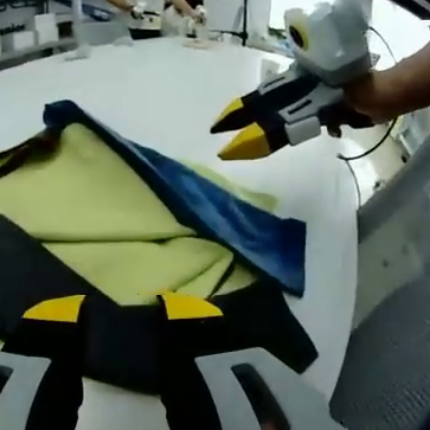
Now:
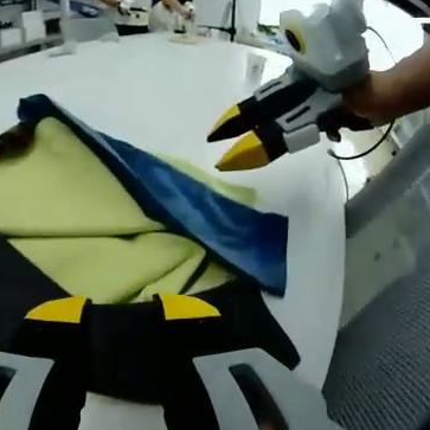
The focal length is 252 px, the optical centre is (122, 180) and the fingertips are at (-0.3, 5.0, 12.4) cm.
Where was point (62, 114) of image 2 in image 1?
[90, 120]
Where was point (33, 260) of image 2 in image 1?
[69, 263]
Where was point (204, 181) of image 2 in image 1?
[227, 189]
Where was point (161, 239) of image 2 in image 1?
[192, 244]
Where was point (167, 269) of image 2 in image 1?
[196, 273]
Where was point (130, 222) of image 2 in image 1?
[161, 227]
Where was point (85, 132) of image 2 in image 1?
[115, 138]
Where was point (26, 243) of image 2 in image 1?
[61, 247]
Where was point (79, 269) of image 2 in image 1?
[115, 273]
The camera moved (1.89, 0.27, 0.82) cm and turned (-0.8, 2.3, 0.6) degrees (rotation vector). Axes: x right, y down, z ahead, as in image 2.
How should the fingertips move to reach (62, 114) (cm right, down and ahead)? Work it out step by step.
Match in image 1: (90, 120)
Lens distortion: too large to triangulate
Estimated depth ≈ 28.9 cm
Right of the camera ≈ -7.3 cm
Down from the camera ≈ -7.9 cm
From the fingertips = (right, down, depth) - fingertips = (-7.3, -7.9, 28.9) - (-0.3, 5.0, 12.4) = (-7.0, -12.9, 16.5) cm
Is that point where the fingertips would close? no
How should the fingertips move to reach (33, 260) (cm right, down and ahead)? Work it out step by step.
Match in image 1: (69, 263)
Lens distortion: too large to triangulate
Estimated depth ≈ 17.4 cm
Right of the camera ≈ -6.7 cm
Down from the camera ≈ 6.0 cm
From the fingertips = (right, down, depth) - fingertips = (-6.7, 6.0, 17.4) - (-0.3, 5.0, 12.4) = (-6.4, 1.0, 5.0) cm
Is that point where the fingertips would close? no
